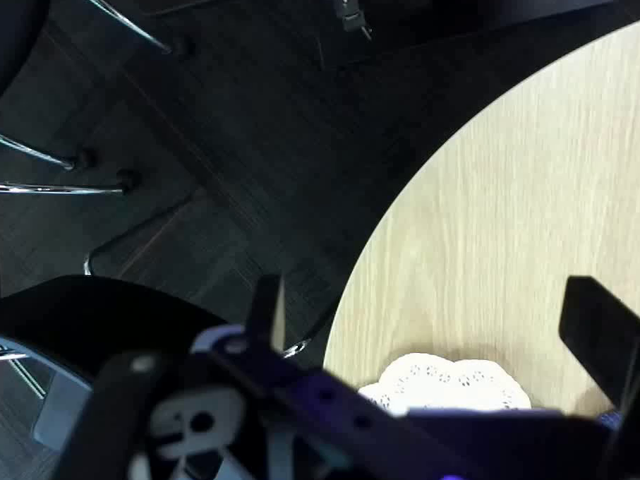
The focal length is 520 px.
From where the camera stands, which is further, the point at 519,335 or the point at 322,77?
the point at 322,77

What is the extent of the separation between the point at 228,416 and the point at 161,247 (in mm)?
1416

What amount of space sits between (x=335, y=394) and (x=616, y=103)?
488 millimetres

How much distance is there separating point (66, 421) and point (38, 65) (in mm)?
990

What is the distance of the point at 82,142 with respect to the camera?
1.46 m

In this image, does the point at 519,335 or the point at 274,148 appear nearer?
the point at 519,335

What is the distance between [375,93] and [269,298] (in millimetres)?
1175

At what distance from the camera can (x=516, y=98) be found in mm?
490

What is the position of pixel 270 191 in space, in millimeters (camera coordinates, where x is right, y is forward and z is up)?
(-129, 1355, 127)

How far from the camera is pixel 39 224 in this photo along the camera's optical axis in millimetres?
1550

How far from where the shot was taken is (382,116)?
1250 millimetres

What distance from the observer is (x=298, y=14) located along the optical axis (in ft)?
4.12

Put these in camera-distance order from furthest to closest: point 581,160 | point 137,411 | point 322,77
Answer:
point 322,77, point 581,160, point 137,411

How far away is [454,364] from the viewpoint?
1.789 ft

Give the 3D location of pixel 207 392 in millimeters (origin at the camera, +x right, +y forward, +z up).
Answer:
(-24, 112, -33)

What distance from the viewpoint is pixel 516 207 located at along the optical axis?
0.51 metres

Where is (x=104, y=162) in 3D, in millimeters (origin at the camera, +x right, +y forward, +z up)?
(-606, 1457, 219)

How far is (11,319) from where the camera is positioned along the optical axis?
0.67 m

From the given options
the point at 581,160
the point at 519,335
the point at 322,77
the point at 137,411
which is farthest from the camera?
the point at 322,77

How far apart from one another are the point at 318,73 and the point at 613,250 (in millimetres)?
926

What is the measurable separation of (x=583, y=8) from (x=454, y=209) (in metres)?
0.82

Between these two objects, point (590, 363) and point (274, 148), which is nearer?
point (590, 363)

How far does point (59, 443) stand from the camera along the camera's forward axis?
1044 millimetres
